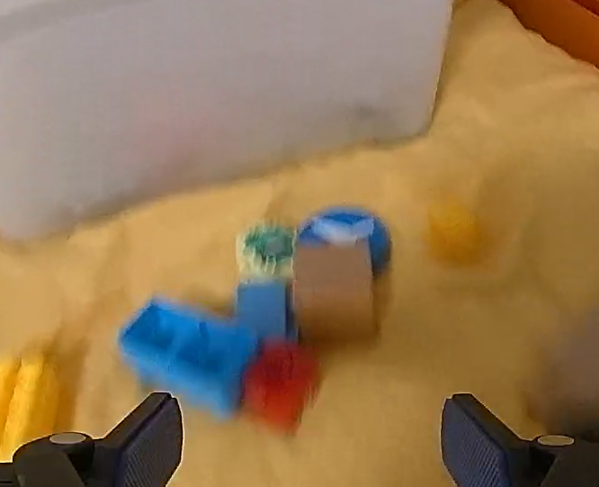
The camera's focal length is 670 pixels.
<question>Please give distance of the surface at (x=92, y=351) from the surface at (x=444, y=315).</question>
<answer>137 mm.</answer>
<question>Is the surface at (x=424, y=138) in front of the surface at (x=82, y=322), as seen from the camera? Write 1 for yes and 0 for no.</question>
<answer>0</answer>
<question>Seen from the camera, which is farther off, the surface at (x=348, y=136) or the surface at (x=13, y=212)?</question>
<answer>The surface at (x=348, y=136).</answer>
<question>What's the distance from my viewpoint to the surface at (x=92, y=351)?</question>
<answer>250 mm.</answer>
<question>distance camera the surface at (x=444, y=315)</question>
<answer>255 mm.</answer>
